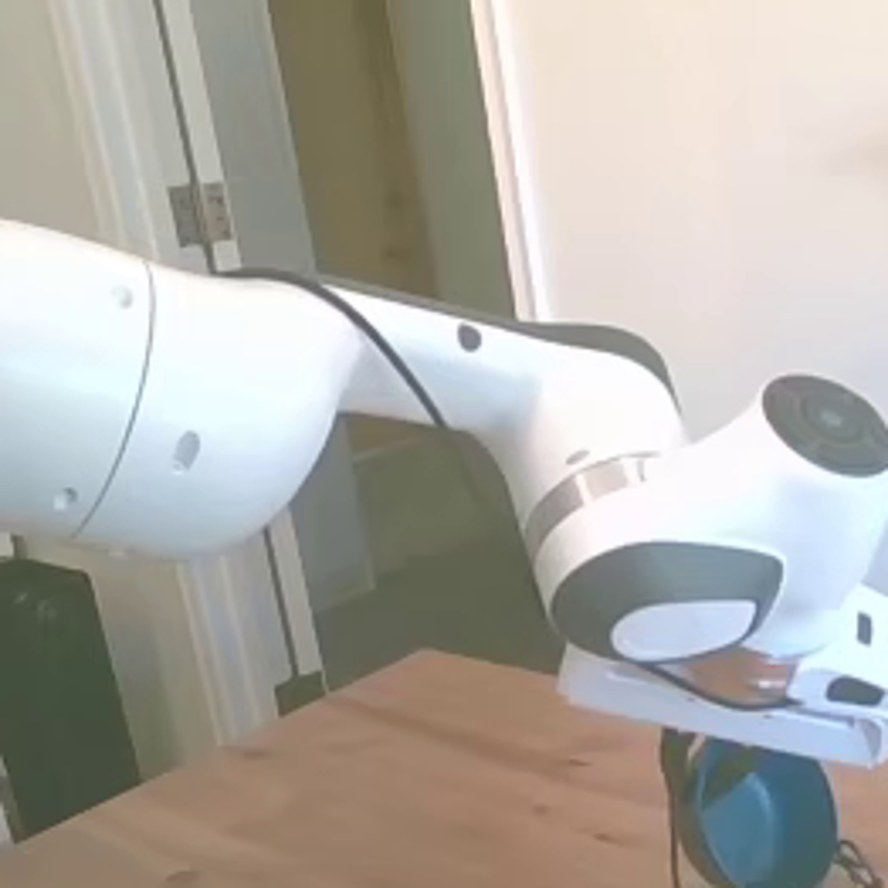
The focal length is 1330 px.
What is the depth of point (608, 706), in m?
0.78
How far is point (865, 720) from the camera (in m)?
0.75
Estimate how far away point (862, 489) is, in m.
0.60
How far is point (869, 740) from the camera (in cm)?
76.1
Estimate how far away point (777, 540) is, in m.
0.61
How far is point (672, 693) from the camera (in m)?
0.76
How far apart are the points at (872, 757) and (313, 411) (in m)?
0.42
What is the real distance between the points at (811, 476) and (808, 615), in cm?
9.7
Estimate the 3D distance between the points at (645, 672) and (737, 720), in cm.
6.2
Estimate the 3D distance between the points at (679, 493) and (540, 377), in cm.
10.2
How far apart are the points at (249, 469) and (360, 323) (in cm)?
11.5
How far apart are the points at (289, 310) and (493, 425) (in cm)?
16.6
